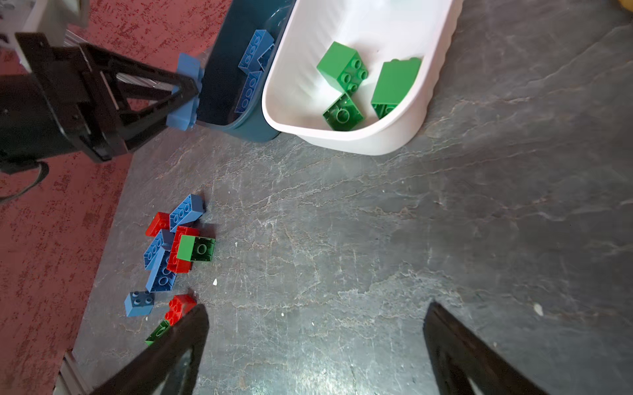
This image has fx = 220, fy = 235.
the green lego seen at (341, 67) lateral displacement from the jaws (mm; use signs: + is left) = -33
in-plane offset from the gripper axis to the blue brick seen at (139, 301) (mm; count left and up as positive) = [+285, -232]
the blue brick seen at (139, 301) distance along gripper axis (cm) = 19.6
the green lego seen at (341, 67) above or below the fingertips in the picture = above
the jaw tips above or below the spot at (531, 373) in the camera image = above
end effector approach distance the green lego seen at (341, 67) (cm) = 19.3
